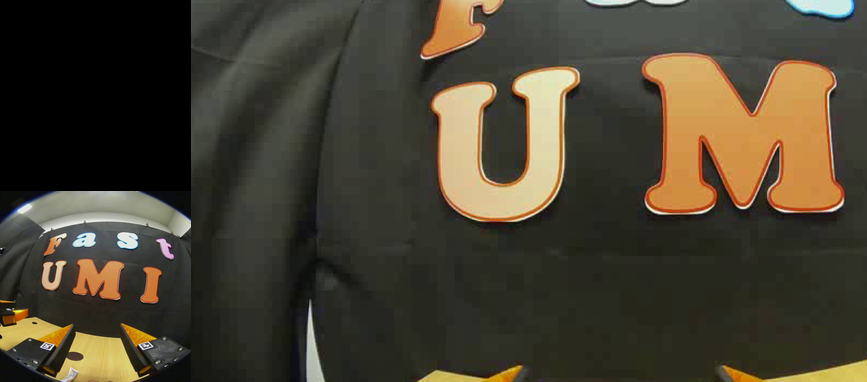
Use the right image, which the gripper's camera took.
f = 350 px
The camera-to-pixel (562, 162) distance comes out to 66.0cm.
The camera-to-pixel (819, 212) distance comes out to 48.9cm.
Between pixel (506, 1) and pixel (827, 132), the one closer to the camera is pixel (827, 132).
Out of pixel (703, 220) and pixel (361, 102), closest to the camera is pixel (703, 220).
